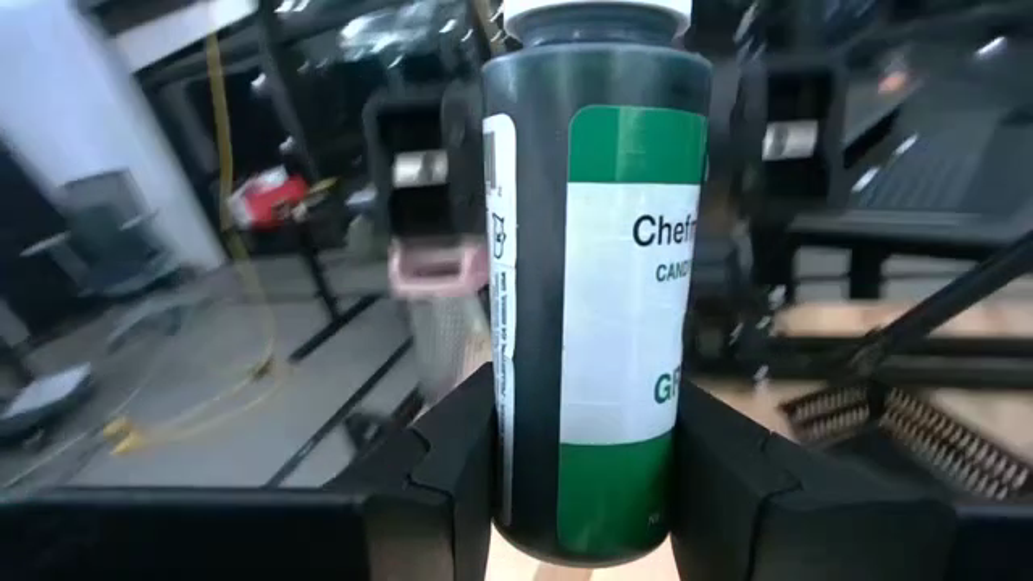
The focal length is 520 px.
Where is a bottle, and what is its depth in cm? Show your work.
Location: (589, 276)
Opposite edges: (491, 284), (690, 284)
Size in pixels = 690 − 491 = 199 px
True size ≈ 3.0 cm
Distance = focal length × true size / size in pixels = 520 × 3.0 / 199 = 7.8 cm
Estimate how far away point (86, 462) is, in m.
2.386
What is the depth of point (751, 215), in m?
0.204
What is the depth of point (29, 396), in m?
2.874
